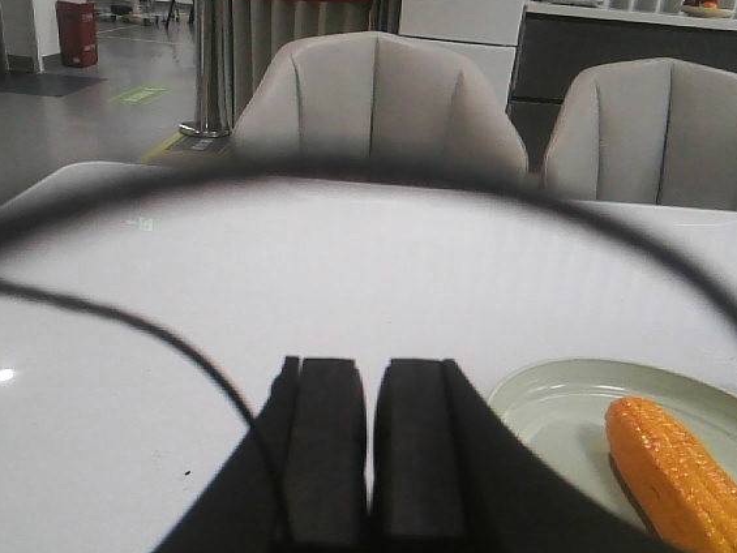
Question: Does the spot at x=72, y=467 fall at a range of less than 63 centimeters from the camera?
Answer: Yep

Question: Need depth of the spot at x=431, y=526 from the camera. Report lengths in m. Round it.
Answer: About 0.08 meters

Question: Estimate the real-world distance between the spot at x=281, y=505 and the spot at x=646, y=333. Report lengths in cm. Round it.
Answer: About 53 centimeters

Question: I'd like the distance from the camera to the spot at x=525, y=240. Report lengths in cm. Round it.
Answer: About 73 centimeters

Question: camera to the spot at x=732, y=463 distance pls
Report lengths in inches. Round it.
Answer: About 15 inches

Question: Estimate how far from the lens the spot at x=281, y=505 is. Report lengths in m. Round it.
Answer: About 0.08 meters

